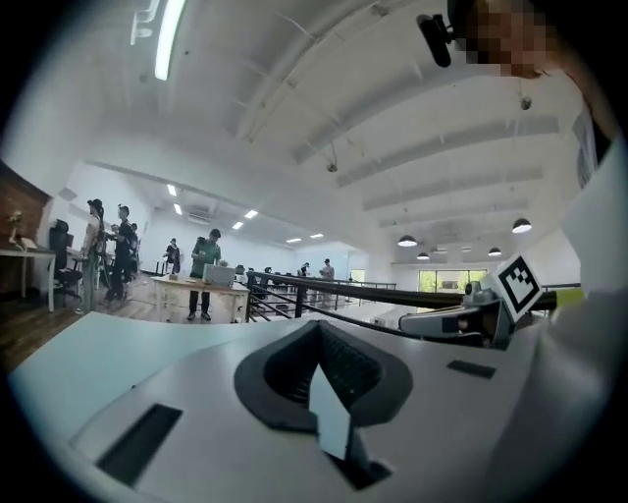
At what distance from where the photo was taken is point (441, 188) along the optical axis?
9.921ft

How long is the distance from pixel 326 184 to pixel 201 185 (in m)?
2.935

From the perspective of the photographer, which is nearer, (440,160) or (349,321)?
(349,321)

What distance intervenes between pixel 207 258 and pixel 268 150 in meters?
2.437

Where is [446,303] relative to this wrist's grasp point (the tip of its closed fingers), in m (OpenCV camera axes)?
(0.607, 0.192, 0.421)

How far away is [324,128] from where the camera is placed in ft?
7.316

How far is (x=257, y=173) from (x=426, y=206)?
184.74 inches

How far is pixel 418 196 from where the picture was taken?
3500 mm

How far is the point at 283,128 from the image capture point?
87.68 inches

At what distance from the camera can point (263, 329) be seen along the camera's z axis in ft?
2.238

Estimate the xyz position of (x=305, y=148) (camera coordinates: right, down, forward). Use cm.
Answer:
(-19.0, -215.2, 277.3)

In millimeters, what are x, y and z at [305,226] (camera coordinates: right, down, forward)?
(-204, -543, 3316)

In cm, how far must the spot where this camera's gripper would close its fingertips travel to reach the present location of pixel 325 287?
103.2

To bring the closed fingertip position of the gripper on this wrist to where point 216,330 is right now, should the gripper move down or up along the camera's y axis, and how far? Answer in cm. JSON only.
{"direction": "down", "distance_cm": 31.0}

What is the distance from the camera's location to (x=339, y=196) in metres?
4.136

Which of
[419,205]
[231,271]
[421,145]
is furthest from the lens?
[419,205]

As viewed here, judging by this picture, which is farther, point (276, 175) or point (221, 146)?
point (276, 175)

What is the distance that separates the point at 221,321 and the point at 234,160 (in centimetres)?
287.7

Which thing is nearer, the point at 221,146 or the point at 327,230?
the point at 221,146

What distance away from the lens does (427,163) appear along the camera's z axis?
8.512ft

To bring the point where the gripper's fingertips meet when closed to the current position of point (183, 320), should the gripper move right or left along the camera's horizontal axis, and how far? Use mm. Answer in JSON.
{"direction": "left", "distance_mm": 2145}

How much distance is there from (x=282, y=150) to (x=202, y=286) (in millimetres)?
2961

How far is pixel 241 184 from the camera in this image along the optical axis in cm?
232.9

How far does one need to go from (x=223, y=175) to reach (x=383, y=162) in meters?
3.318

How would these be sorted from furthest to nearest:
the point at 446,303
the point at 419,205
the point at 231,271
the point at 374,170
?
the point at 419,205 > the point at 374,170 > the point at 231,271 > the point at 446,303

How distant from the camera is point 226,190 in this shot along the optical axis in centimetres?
215.5

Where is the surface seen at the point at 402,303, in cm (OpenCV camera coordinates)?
(47.1, 28.3, 69.9)
